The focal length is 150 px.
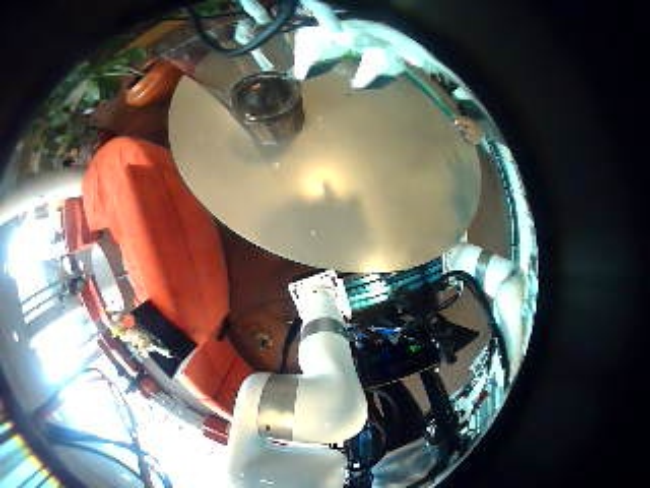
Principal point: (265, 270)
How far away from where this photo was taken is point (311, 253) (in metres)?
0.294

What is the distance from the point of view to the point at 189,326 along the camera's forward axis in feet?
2.486

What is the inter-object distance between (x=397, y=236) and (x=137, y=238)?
0.946 m

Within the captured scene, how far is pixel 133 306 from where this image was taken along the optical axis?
4.183 ft

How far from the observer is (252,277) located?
3.717 ft

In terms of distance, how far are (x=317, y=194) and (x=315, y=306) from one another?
0.231 m

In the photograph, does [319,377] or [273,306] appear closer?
[319,377]

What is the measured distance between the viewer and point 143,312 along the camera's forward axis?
25.20 inches

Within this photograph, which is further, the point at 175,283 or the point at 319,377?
the point at 175,283

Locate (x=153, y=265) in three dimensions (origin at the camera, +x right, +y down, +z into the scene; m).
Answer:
(-0.524, -0.026, 0.617)

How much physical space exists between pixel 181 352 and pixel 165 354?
0.079 meters

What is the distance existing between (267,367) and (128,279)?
5.810ft

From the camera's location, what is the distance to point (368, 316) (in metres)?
0.374

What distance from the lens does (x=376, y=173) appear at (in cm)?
20.7

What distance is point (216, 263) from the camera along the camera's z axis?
1.013m

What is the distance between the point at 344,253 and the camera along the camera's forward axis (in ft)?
0.906

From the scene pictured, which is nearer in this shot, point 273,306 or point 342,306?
point 342,306

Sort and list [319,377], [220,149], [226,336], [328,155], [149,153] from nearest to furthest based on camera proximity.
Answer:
[319,377], [328,155], [220,149], [149,153], [226,336]

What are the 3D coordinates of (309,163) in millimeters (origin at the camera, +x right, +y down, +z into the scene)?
(83, -197, 237)

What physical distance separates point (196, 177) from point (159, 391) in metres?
4.214

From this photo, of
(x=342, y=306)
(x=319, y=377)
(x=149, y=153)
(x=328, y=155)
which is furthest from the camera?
(x=149, y=153)

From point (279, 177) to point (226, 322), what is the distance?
53.77 inches

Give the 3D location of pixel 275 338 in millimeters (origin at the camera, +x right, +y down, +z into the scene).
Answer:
(94, 615, 1305)
